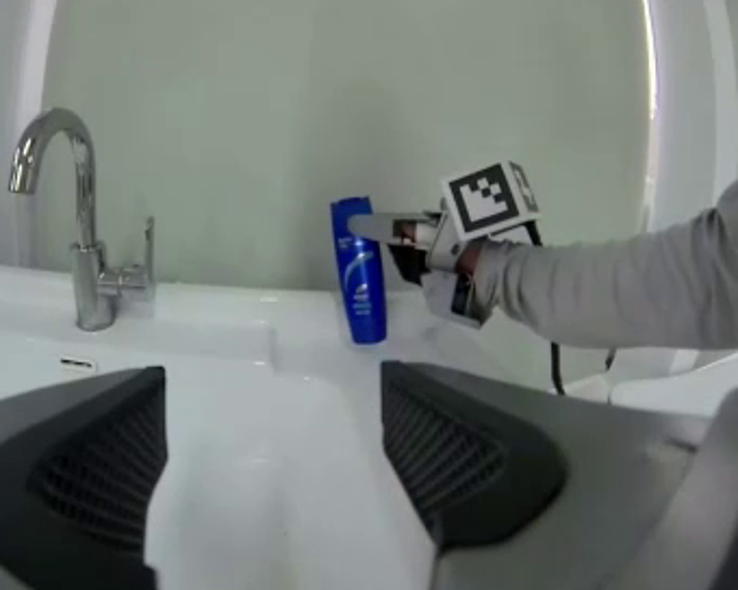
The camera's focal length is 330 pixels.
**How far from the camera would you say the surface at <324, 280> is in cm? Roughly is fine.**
approx. 59 centimetres

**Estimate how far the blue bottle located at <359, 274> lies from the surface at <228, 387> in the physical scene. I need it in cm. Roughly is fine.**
approx. 19 centimetres

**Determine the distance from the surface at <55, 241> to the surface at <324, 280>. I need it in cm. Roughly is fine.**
approx. 52 centimetres

